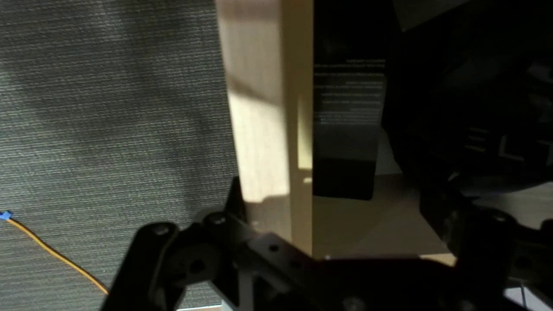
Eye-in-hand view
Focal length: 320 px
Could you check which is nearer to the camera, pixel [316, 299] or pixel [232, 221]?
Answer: pixel [316, 299]
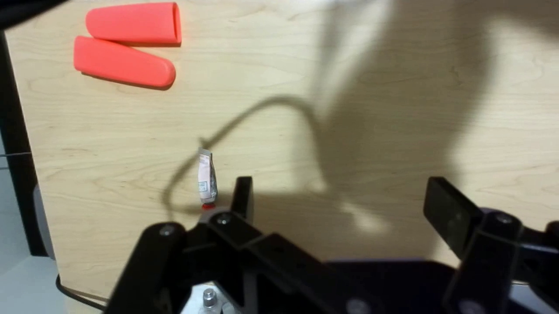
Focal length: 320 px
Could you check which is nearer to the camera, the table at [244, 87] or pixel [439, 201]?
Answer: pixel [439, 201]
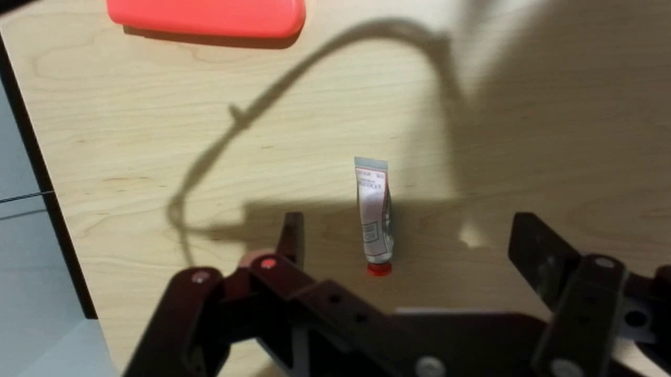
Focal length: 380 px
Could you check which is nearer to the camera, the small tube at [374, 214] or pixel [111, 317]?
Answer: small tube at [374, 214]
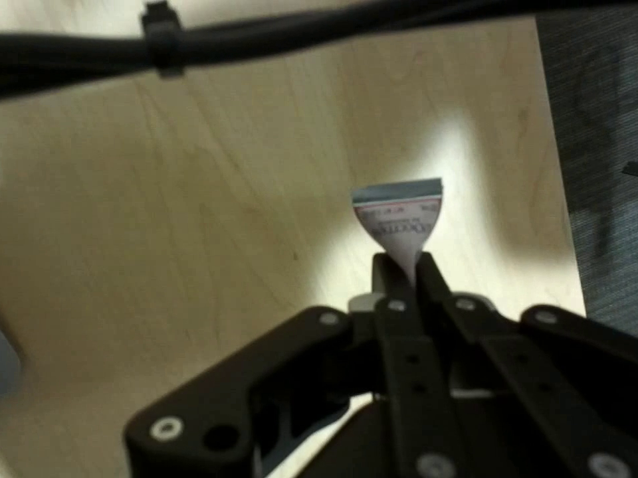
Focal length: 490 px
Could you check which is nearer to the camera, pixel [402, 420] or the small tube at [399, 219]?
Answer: pixel [402, 420]
